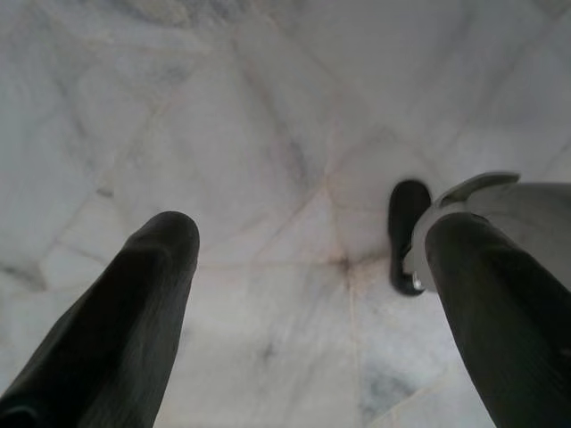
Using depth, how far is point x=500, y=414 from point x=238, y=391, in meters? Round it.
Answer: Estimated: 0.64 m.
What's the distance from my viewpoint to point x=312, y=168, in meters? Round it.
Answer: It's about 0.59 m away.
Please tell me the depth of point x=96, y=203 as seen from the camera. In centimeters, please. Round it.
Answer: The depth is 64 cm.
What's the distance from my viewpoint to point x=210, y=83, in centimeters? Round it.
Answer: Depth: 60 cm.
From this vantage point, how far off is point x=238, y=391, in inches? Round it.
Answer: 25 in or so.
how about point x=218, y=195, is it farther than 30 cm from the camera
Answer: Yes.
